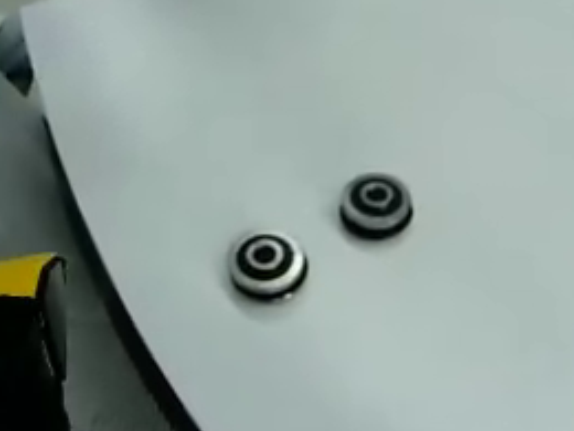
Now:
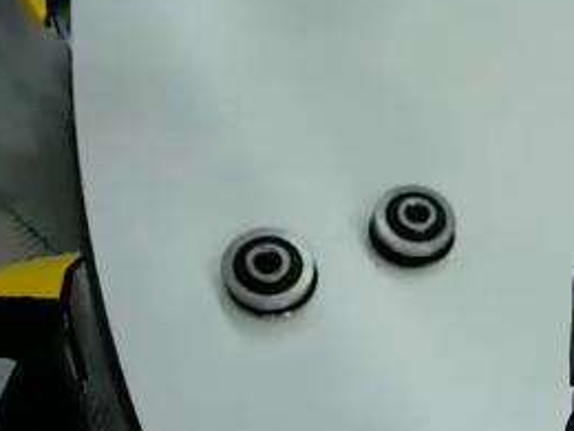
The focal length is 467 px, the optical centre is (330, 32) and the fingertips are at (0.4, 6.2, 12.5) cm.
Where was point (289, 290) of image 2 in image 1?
[285, 274]
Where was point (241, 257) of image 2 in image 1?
[242, 254]
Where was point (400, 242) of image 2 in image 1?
[367, 219]
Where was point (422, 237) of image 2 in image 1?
[385, 212]
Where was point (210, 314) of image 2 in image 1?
[221, 304]
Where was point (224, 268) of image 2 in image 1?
[228, 264]
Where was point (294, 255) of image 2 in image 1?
[285, 246]
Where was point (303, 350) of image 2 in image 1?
[305, 324]
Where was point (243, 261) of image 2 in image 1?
[244, 257]
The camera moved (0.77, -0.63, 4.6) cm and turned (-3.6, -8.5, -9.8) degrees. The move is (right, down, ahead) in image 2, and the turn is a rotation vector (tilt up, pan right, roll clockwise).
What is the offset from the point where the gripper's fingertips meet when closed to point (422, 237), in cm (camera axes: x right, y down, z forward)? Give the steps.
In image 1: (385, 212)
Lens distortion: too large to triangulate
Depth ≈ 20.6 cm
Right of the camera ≈ 4.4 cm
Down from the camera ≈ 9.9 cm
From the fingertips = (right, down, depth) − fingertips = (4.4, 9.9, 20.6) − (0.4, 6.2, 12.5) = (4.0, 3.7, 8.1) cm
Between the fingers? no
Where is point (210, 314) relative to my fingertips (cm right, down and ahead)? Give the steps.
In image 1: (221, 304)
Lens distortion: too large to triangulate
Depth ≈ 18.0 cm
Right of the camera ≈ -5.5 cm
Down from the camera ≈ 12.9 cm
From the fingertips = (right, down, depth) − fingertips = (-5.5, 12.9, 18.0) − (0.4, 6.2, 12.5) = (-5.9, 6.7, 5.5) cm
Between the fingers? no
